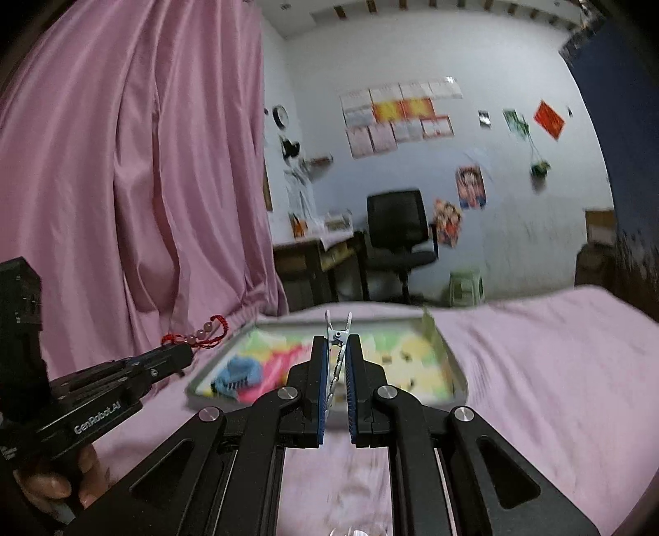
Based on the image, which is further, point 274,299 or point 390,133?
point 390,133

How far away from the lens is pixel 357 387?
82 millimetres

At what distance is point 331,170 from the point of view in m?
2.157

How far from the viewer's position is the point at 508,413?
0.202 meters

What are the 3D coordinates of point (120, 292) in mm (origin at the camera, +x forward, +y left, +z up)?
(423, 475, -33)

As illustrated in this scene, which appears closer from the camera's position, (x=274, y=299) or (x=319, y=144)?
(x=274, y=299)

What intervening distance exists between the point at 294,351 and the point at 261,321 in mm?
113

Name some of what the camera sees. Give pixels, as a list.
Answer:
- silver clip (337, 333)

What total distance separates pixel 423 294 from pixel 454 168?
3.766 ft

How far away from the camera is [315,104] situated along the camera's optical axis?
2.054 meters

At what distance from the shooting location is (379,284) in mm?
2248

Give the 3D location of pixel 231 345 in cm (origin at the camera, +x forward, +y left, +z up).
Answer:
(41.3, 17.7, -12.0)

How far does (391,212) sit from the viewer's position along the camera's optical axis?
6.245 feet

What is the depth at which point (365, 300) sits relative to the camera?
7.368 feet

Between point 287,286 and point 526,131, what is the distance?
247.9 centimetres

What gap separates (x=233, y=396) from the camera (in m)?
0.263

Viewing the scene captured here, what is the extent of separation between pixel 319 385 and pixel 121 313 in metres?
0.579
